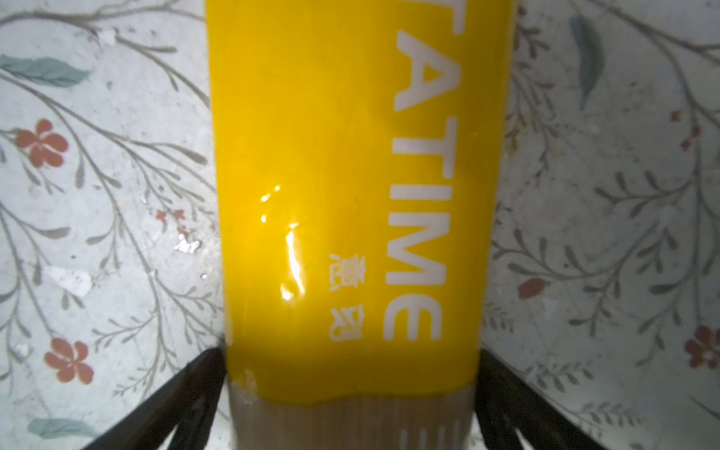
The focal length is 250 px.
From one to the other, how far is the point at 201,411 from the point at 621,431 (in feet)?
0.545

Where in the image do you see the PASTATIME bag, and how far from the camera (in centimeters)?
[311, 156], 5.9 centimeters

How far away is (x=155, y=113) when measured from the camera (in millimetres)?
83

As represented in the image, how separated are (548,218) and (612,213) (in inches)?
0.94

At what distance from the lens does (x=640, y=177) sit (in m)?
0.091

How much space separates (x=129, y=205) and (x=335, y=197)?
0.078 metres

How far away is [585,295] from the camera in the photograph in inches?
3.84

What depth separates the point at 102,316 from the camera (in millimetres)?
93

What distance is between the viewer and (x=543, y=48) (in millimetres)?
84

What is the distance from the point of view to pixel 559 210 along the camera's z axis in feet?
0.303

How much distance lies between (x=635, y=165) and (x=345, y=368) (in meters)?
0.121

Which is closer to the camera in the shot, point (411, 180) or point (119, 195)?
point (411, 180)

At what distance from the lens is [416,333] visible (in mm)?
67

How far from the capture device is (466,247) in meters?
0.066

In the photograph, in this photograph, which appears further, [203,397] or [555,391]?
[555,391]

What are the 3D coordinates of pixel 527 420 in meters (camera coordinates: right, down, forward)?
(0.049, 0.051, 0.069)

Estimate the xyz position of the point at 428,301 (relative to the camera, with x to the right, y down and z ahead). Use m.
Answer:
(0.021, 0.020, 0.066)

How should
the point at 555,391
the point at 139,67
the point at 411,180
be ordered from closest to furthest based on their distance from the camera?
1. the point at 411,180
2. the point at 139,67
3. the point at 555,391
